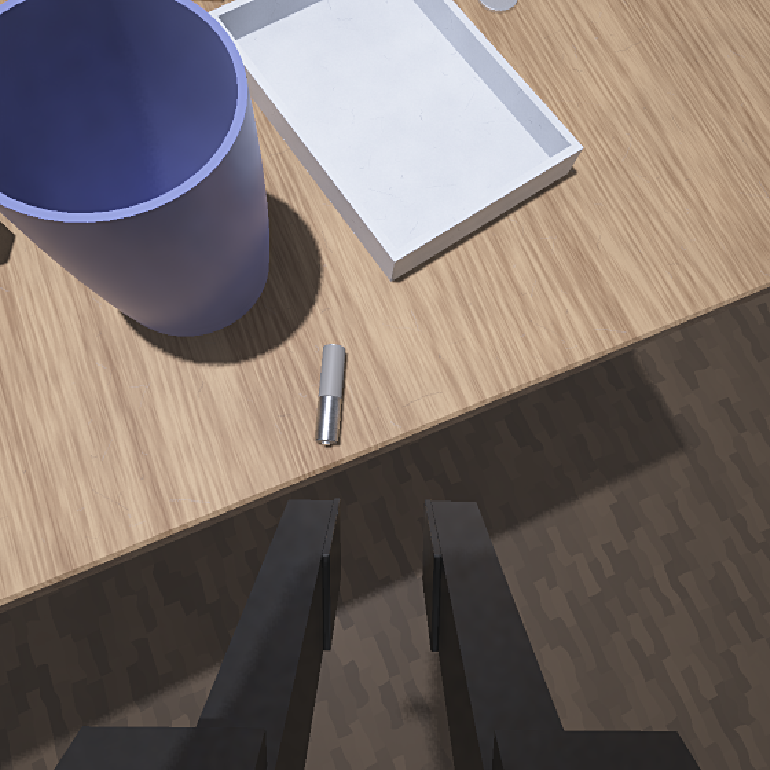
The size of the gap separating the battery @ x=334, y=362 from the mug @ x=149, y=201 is 3.9 cm.
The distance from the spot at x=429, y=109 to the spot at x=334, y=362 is 15.5 cm.
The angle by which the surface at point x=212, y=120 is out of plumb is 3°.
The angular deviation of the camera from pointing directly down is 16°.
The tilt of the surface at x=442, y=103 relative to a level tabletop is 0°.
